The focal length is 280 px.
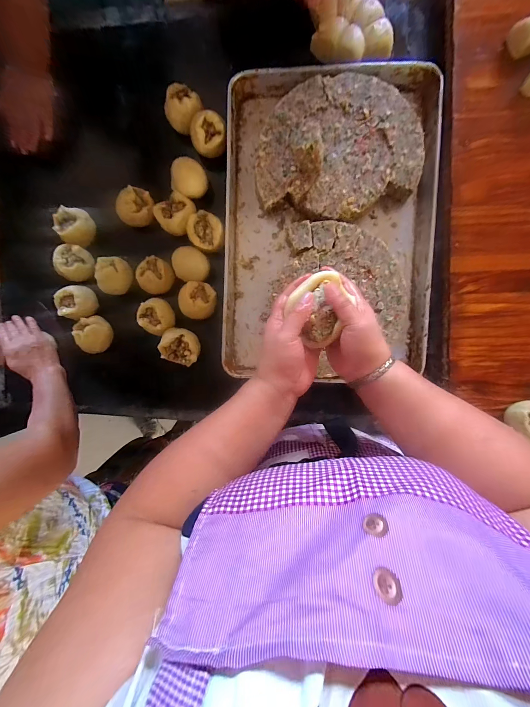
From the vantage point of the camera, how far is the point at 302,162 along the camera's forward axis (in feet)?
1.718

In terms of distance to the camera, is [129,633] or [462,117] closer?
[129,633]

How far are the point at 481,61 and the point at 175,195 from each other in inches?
24.92

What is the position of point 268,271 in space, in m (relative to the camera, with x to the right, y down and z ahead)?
(0.008, -0.180, 0.613)

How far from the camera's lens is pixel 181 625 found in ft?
0.537

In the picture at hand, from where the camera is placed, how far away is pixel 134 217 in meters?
0.591

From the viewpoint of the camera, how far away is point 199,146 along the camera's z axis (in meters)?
0.569

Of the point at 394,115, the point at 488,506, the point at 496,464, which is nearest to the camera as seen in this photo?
the point at 488,506

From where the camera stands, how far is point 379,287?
21.15 inches

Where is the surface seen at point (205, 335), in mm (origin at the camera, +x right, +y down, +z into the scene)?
(-149, -45, 702)

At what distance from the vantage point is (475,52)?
524 millimetres

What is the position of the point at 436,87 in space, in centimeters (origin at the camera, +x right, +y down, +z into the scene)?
(32.3, -50.1, 52.8)

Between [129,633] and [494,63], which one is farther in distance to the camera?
[494,63]

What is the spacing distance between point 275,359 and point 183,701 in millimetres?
250

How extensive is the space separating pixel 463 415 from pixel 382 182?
0.457 meters

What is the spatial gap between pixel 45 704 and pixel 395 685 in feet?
0.604

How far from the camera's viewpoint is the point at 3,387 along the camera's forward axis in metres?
0.700

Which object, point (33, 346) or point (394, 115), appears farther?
point (33, 346)

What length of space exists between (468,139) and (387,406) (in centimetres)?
56.9

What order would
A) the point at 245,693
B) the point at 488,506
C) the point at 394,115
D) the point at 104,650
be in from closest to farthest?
1. the point at 245,693
2. the point at 104,650
3. the point at 488,506
4. the point at 394,115

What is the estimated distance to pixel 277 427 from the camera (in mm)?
338

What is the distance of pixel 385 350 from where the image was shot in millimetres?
321

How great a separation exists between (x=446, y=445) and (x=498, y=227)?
494mm
